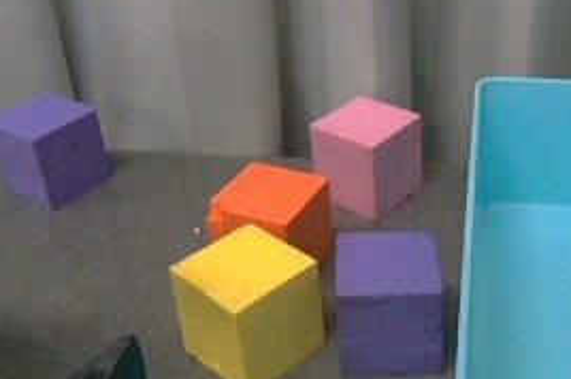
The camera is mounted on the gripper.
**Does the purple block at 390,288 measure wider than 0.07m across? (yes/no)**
no

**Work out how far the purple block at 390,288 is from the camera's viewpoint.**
0.456m

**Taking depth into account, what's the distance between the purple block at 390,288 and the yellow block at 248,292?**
0.076m

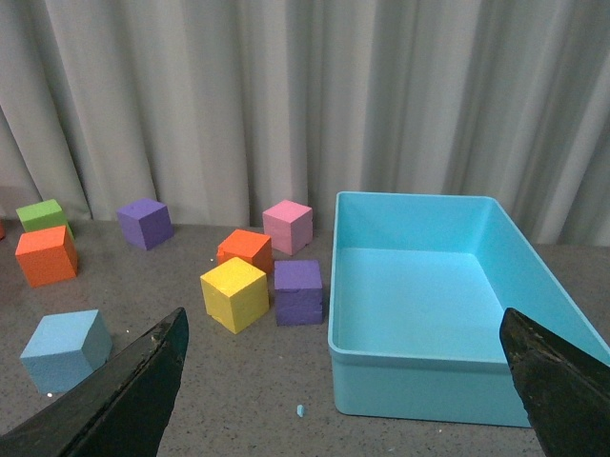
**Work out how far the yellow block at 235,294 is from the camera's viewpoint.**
0.445m

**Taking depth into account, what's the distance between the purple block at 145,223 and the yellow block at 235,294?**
0.273m

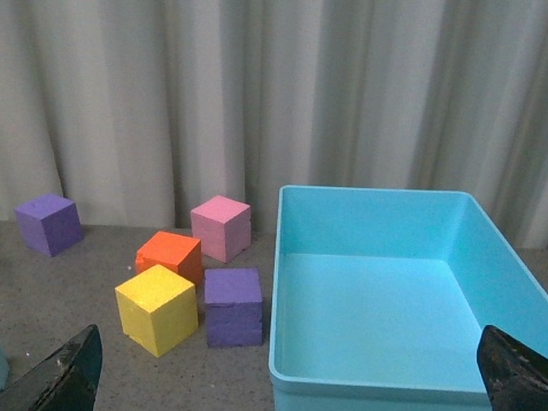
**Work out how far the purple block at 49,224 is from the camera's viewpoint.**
0.628m

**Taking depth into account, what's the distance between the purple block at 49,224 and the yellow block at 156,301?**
0.265m

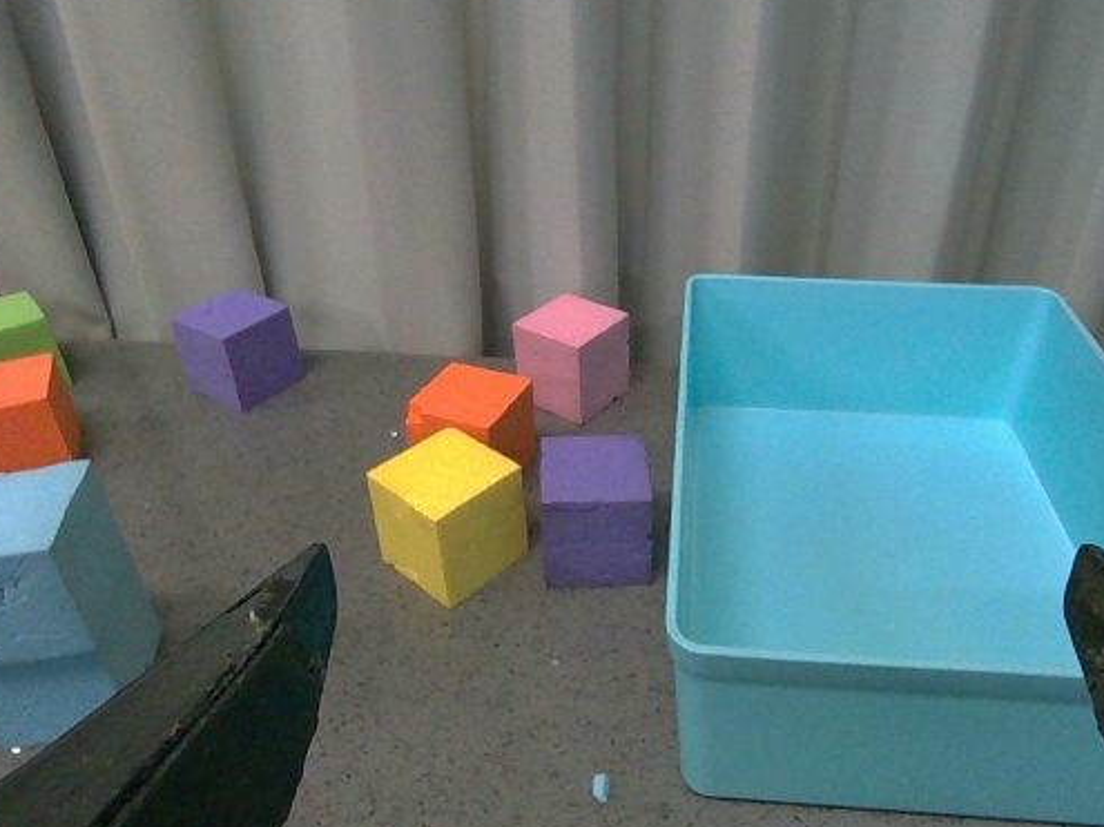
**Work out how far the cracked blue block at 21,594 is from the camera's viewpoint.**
0.354m

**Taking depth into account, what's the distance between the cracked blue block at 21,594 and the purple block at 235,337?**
0.293m

